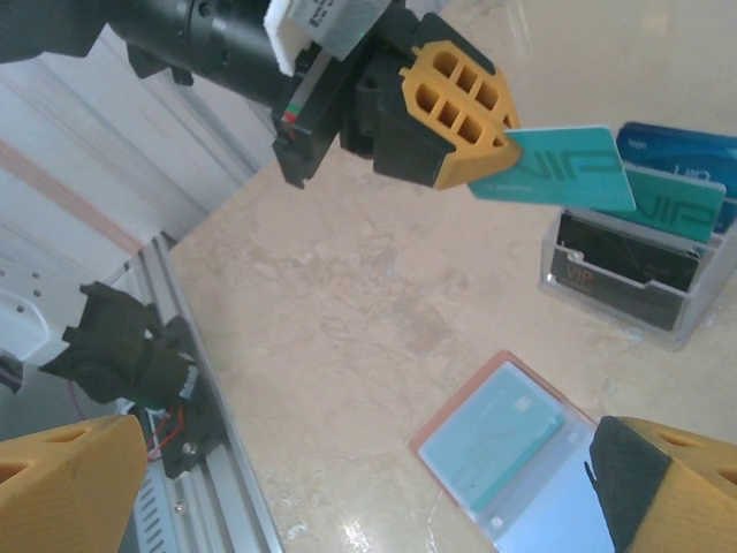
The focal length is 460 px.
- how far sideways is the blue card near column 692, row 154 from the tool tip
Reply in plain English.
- Best guess: 8.4 inches right.
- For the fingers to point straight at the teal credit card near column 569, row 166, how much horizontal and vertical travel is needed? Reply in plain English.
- 3.5 inches right and 1.0 inches up to line up with the teal credit card near column 569, row 166.
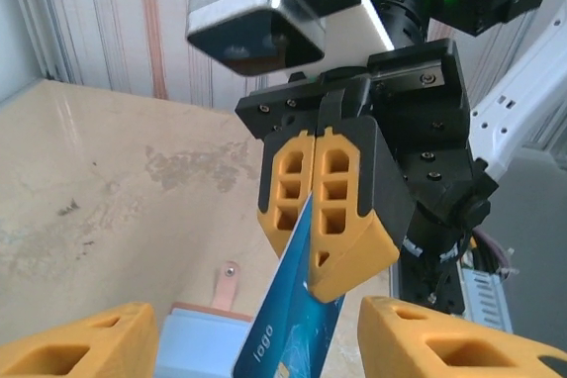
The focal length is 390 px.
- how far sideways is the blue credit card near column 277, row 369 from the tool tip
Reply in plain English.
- Best guess: 0.3 inches right.
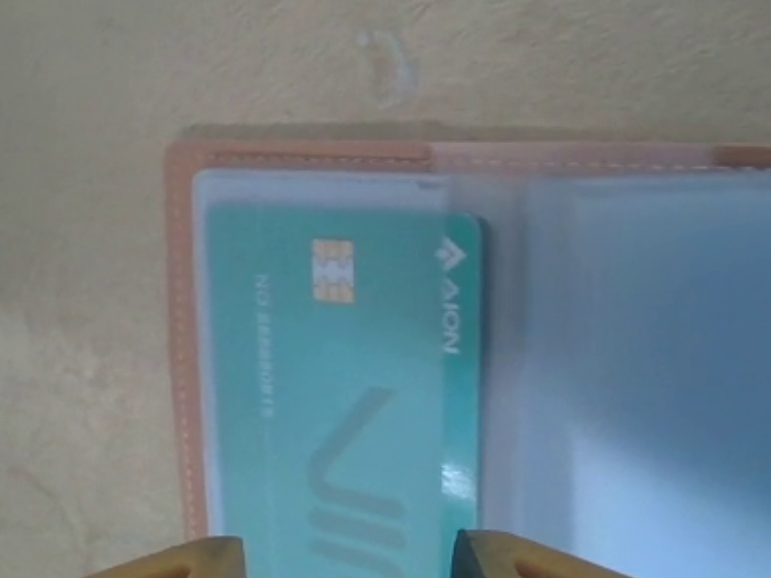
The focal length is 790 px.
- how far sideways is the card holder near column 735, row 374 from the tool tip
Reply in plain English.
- Best guess: 2.0 inches right.
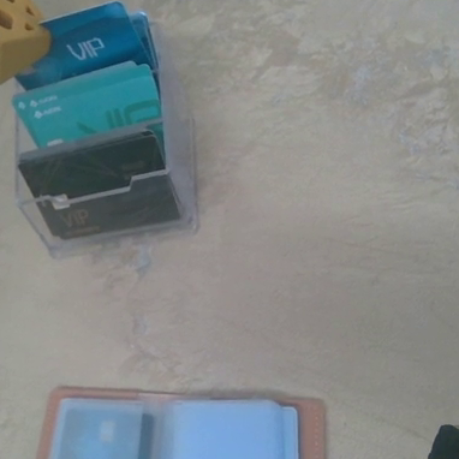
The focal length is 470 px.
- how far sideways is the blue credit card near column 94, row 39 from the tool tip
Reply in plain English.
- Best guess: 2.4 inches left.
